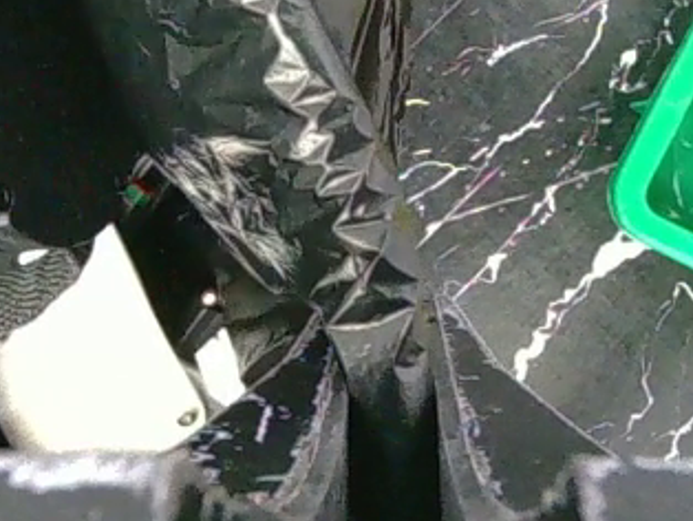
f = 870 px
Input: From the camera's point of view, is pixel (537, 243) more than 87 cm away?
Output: no
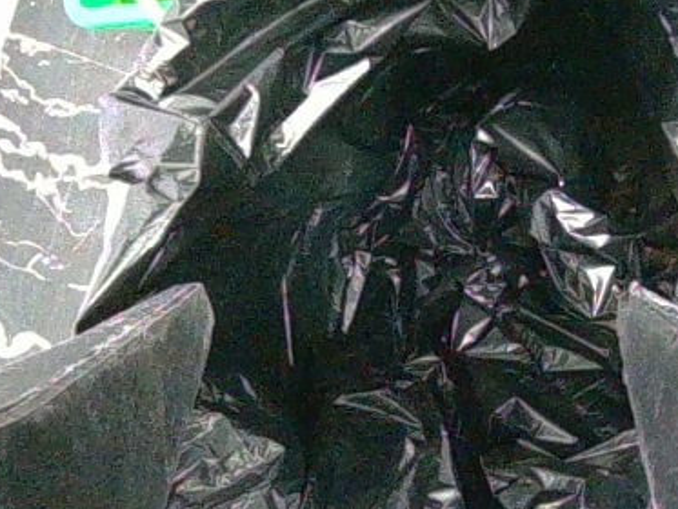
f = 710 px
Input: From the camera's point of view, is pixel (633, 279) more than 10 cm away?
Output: yes
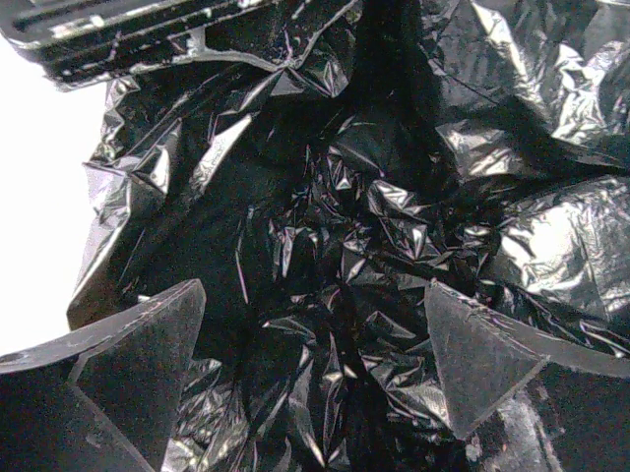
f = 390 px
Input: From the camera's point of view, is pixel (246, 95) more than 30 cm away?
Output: no
